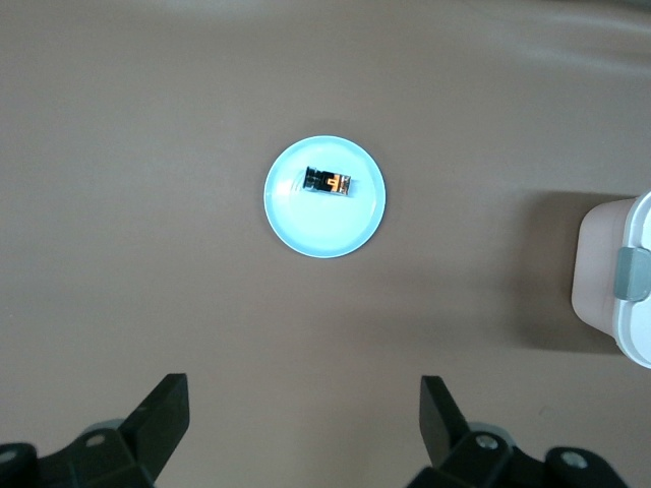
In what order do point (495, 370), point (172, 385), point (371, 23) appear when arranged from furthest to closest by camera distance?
1. point (495, 370)
2. point (371, 23)
3. point (172, 385)

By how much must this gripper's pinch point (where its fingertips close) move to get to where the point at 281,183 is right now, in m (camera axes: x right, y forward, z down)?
(-0.063, 0.444, -0.162)

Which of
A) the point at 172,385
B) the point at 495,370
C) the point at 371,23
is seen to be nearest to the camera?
the point at 172,385

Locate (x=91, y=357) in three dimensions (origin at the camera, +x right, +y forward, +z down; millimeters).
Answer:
(-387, 636, 177)

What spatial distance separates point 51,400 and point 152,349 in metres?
0.188

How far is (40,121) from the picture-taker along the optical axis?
0.608 metres

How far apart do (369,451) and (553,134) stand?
23.37 inches

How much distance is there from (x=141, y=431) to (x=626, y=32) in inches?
31.92

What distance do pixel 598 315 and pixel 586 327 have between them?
101 millimetres

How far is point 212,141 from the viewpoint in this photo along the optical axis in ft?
2.009

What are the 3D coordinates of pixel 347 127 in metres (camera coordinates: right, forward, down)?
(0.029, 0.613, -0.188)

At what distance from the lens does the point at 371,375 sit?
0.643 m

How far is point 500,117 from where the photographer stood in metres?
0.614

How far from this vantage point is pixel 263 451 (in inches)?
25.64

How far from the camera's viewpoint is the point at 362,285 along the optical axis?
632 millimetres

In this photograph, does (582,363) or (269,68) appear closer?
(269,68)

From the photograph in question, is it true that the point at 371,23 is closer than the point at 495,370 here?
Yes

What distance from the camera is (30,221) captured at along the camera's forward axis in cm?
61.9

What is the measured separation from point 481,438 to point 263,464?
644 mm

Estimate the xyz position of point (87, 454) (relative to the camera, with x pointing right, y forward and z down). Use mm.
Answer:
(-61, 98, 52)

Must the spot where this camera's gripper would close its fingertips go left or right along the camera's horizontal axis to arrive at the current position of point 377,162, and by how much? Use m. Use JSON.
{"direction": "right", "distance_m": 0.087}

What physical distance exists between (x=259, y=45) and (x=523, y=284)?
1.841 ft

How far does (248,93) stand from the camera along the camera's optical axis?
607mm

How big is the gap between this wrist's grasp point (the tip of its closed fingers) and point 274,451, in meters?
0.566

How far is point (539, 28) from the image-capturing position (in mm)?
605

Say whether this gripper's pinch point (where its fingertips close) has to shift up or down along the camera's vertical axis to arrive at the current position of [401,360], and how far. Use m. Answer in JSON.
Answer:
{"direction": "down", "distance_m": 0.120}
